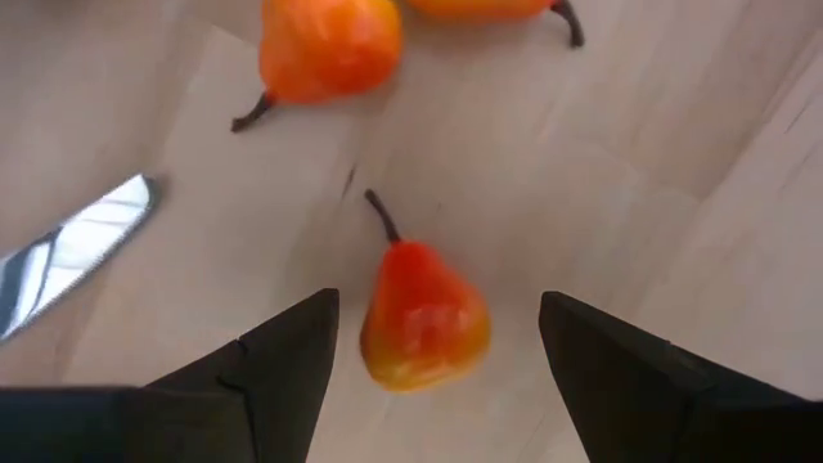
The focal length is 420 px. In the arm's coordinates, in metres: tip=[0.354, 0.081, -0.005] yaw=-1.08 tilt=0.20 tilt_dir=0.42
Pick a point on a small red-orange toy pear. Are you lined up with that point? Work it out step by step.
Small red-orange toy pear: pixel (427, 327)
Going straight down, the gripper lands at: (448, 306)
Gap right in the image ~ -0.007 m
Gap up in the image ~ 0.002 m
Image right, in the arm's axes = (cos(yaw), sin(yaw)) = (cos(-1.08), sin(-1.08)) = (0.471, -0.882)
Image up, in the arm's axes = (-sin(yaw), cos(yaw)) = (0.882, 0.471)
Move = gap right * image right + gap up * image up = -0.007 * (0.471, -0.882) + 0.002 * (0.882, 0.471) = (-0.002, 0.007) m
Goal = tip + move = (0.354, 0.081) + (-0.002, 0.007) = (0.352, 0.088) m
Length of the move = sqrt((-0.002)**2 + 0.007**2) = 0.007 m
Lined up (within 0.02 m)? 0.007 < 0.02, so yes
